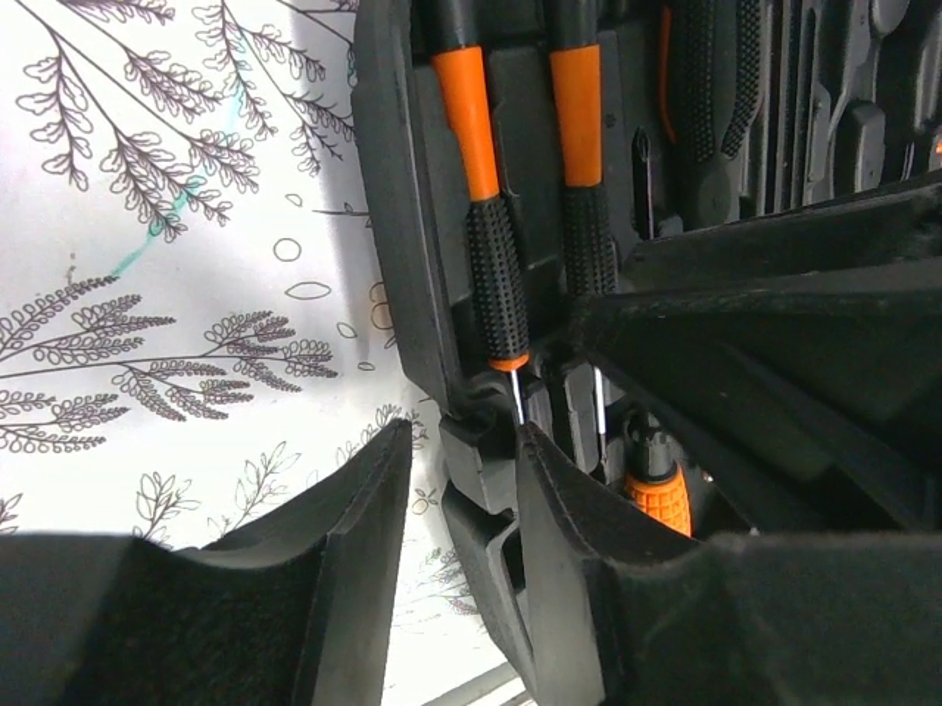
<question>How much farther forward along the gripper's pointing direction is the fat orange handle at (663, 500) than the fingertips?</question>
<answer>0.016 m</answer>
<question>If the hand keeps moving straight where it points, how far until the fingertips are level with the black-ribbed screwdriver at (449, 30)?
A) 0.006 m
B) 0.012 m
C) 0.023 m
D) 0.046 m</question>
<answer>D)</answer>
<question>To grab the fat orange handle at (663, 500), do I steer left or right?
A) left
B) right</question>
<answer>B)</answer>
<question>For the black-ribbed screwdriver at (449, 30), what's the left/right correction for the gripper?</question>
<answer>Left 0.001 m</answer>
